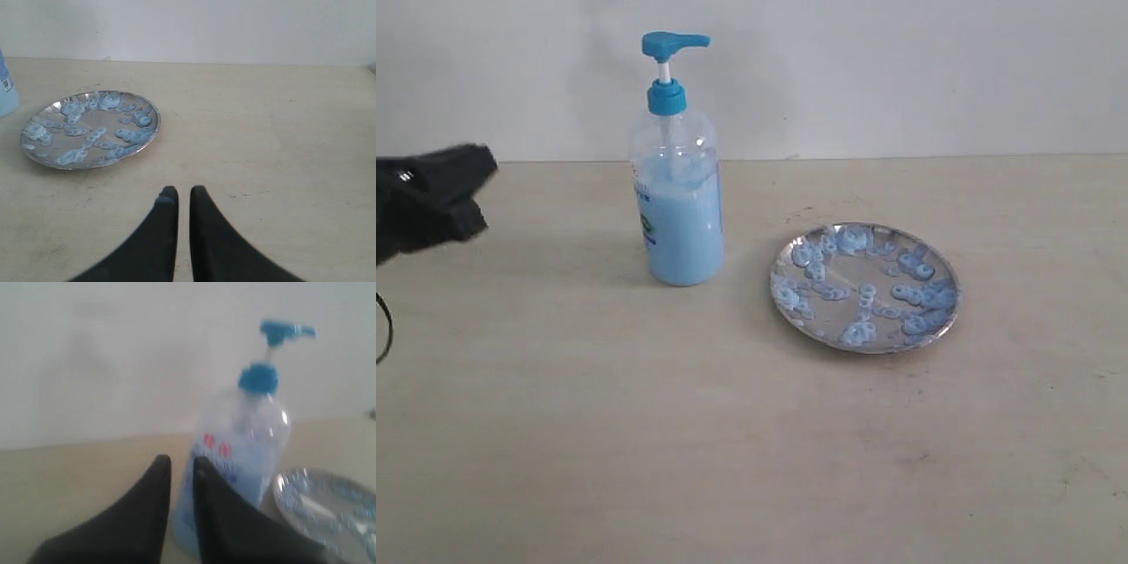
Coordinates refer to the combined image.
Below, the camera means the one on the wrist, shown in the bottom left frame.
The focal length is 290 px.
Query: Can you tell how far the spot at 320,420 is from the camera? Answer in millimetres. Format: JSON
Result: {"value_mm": 783}
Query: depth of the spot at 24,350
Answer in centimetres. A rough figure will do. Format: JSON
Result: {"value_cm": 40}
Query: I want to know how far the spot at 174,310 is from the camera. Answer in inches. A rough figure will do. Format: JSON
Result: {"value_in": 18}
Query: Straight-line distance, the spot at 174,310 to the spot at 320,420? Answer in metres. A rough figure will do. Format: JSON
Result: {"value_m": 0.53}
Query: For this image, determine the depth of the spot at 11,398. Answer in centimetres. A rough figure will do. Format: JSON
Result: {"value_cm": 42}
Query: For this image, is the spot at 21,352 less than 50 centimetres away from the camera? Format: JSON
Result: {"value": true}
